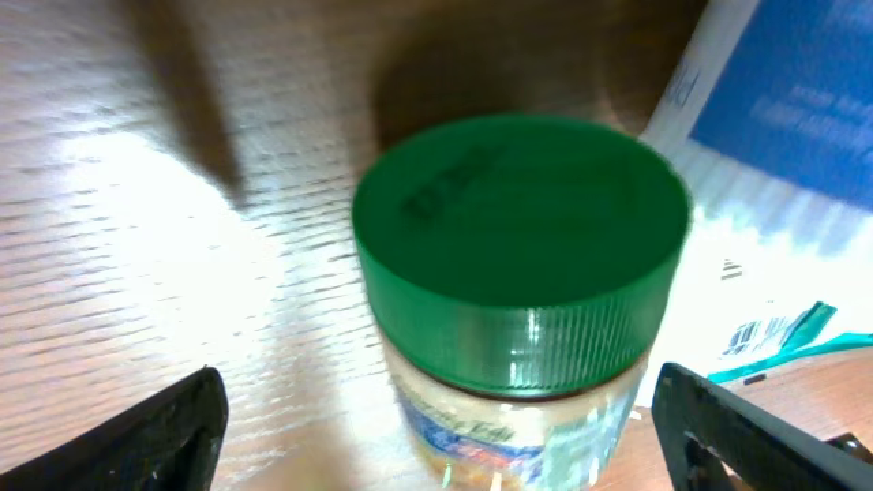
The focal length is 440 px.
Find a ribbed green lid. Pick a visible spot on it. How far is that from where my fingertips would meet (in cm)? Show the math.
Where the fingertips would meet: at (431, 406), depth ≈ 9.5 cm
Ribbed green lid: at (523, 338), depth ≈ 6.7 cm
Ahead = object depth - fingertip depth = 6.7 - 9.5 = -2.8 cm
Right of the fingertips ≈ 1.4 cm
Down from the fingertips ≈ -2.0 cm
Distance = sqrt(ahead^2 + right^2 + down^2) = sqrt((-2.8)^2 + 1.4^2 + (-2.0)^2) = 3.7 cm
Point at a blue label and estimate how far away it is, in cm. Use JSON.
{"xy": [786, 116], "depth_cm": 8.7}
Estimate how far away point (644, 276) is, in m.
0.066
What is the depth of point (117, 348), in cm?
12.7
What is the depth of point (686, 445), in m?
0.083
